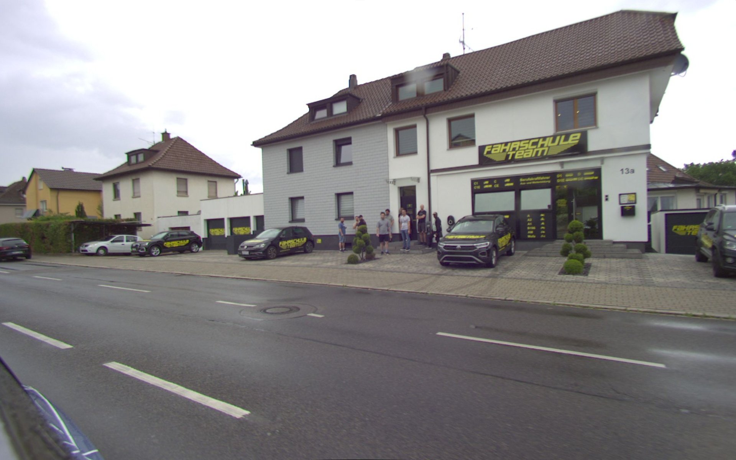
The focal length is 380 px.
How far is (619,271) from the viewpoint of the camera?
10.2 metres

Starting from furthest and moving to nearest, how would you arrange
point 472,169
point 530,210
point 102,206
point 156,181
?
point 102,206, point 156,181, point 472,169, point 530,210

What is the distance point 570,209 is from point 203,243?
23836 millimetres

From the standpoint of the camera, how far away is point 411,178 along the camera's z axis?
18165 millimetres

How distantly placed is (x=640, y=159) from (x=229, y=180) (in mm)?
33265

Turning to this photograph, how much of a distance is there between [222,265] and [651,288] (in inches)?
574

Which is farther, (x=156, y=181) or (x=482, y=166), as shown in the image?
(x=156, y=181)

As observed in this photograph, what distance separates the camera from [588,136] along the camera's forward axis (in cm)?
1415

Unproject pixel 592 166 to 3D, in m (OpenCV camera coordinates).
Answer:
(8.50, -2.22, 14.12)

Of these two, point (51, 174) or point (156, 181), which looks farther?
point (51, 174)

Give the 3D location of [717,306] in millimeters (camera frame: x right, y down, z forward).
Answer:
(6226, 1330, 6710)

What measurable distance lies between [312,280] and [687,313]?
870cm

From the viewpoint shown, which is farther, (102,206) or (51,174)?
(51,174)

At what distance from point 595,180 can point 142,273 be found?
18094mm

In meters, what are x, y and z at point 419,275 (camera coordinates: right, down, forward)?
(1.67, 1.35, 11.24)

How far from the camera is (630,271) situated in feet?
33.2

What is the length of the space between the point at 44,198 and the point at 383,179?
48.6 meters

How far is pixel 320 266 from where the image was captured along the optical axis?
14217 millimetres

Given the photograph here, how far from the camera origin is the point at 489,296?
8458 millimetres

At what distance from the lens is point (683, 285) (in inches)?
329

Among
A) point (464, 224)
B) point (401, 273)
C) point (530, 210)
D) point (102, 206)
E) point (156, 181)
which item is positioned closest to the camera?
point (401, 273)

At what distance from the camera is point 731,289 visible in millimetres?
7805

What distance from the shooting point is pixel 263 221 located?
24.0 m
